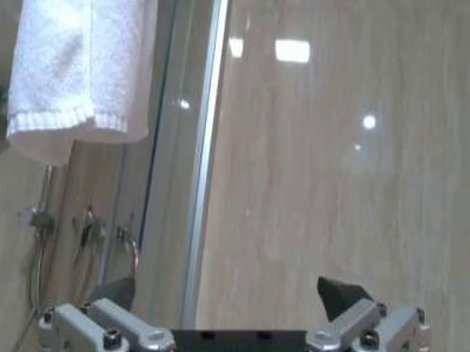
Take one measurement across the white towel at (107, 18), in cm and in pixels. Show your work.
Physical size ≈ 17.3 cm
Endpoints: (22, 11), (154, 22)
Size in pixels = sqrt((154 - 22)^2 + (22 - 11)^2) = 132 px
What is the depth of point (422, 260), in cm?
96.4
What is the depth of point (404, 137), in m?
1.03
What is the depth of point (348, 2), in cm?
115.1
